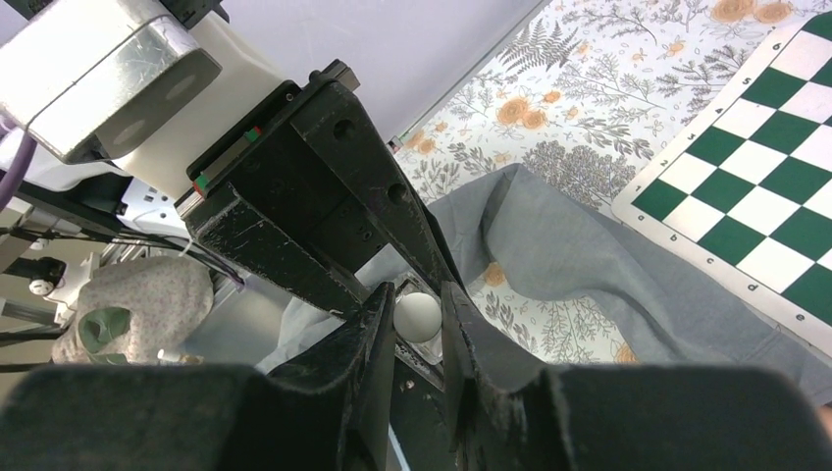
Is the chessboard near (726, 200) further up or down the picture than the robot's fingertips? Up.
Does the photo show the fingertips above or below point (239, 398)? Above.
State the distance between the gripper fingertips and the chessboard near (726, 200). 37.9 cm.
